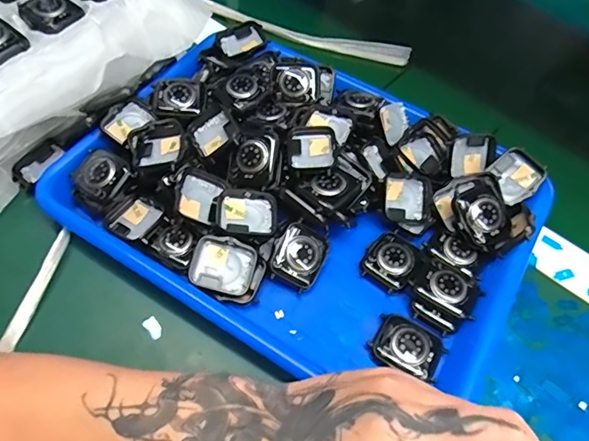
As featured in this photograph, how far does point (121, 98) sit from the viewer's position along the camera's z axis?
14.76 inches

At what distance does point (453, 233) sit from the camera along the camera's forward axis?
0.357m

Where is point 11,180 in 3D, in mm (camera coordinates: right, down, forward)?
(-225, -32, 374)

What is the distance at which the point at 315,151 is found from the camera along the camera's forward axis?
0.365 metres

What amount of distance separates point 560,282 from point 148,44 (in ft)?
1.253

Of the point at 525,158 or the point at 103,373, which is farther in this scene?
the point at 525,158

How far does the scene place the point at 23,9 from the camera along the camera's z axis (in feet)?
1.221

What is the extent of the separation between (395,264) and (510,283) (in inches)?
3.08

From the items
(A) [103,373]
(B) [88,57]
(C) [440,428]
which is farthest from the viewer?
(B) [88,57]

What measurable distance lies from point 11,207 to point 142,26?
18.1 centimetres

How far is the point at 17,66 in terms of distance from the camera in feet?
1.118

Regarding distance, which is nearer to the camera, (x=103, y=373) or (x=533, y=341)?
(x=103, y=373)

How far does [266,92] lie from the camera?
388 millimetres

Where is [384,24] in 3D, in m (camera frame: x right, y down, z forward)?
(0.503, -1.094, 2.621)

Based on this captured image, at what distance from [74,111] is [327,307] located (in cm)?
24.9

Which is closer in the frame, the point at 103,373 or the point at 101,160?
the point at 103,373

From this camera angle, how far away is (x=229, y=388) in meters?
0.240

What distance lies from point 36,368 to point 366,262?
0.220 meters

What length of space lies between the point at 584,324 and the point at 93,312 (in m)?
0.351

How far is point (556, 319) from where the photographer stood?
0.342m

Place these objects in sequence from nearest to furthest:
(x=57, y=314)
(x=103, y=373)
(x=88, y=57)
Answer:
(x=103, y=373)
(x=57, y=314)
(x=88, y=57)

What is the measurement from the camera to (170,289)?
314 millimetres

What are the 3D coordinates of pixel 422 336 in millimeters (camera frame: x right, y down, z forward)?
(85, 77, 313)
